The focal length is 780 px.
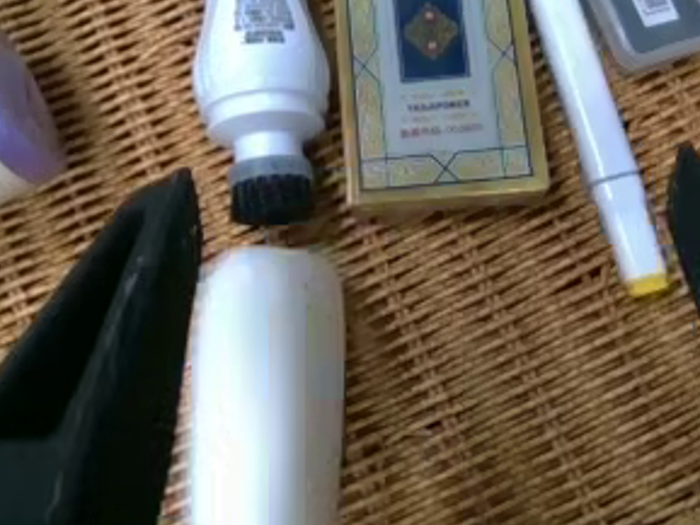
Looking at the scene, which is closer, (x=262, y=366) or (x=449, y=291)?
(x=262, y=366)

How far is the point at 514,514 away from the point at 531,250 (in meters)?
0.081

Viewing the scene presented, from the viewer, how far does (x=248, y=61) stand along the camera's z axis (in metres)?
0.233

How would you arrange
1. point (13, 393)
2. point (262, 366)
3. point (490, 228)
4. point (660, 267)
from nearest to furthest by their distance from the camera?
point (13, 393) → point (262, 366) → point (660, 267) → point (490, 228)

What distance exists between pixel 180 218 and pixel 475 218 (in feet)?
0.525

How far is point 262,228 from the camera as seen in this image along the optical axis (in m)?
0.257

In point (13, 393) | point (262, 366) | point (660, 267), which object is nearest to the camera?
point (13, 393)

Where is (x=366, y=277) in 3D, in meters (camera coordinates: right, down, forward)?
(0.006, 0.004, 0.255)

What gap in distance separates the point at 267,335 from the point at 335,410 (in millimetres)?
30

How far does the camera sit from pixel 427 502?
0.788 feet

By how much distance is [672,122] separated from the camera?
25.6 centimetres

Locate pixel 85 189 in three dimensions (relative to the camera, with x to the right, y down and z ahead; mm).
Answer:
(-90, -25, 268)

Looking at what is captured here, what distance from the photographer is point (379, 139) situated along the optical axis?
241mm

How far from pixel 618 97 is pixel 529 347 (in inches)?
3.56

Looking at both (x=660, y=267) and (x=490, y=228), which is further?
(x=490, y=228)

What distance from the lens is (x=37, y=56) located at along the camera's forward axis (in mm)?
278

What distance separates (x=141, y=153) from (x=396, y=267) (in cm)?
9.5

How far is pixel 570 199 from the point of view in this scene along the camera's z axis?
255 millimetres

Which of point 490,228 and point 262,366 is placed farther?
point 490,228

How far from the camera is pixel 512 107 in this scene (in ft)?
0.785

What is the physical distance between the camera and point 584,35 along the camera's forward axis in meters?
0.245

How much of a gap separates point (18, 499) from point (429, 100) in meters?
0.192

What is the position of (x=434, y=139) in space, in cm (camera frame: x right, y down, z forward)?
(2.6, -3.8, 23.9)
